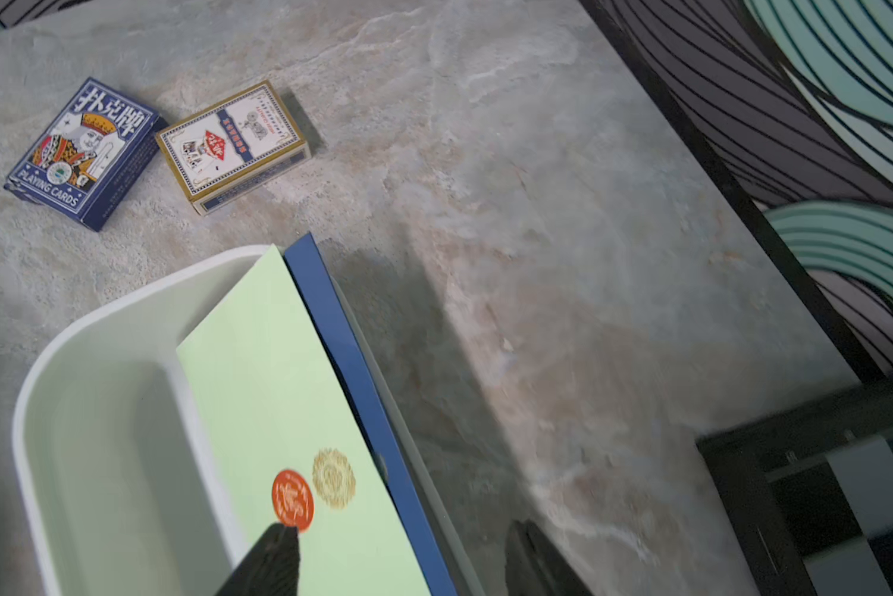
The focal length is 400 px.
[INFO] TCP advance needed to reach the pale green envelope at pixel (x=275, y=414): 9 cm
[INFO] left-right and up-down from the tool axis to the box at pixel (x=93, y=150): left by 20 cm; up by 6 cm
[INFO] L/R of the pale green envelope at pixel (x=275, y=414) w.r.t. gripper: left
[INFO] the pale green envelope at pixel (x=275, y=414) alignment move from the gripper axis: left by 6 cm; down by 4 cm
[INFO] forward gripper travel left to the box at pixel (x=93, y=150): 21 cm
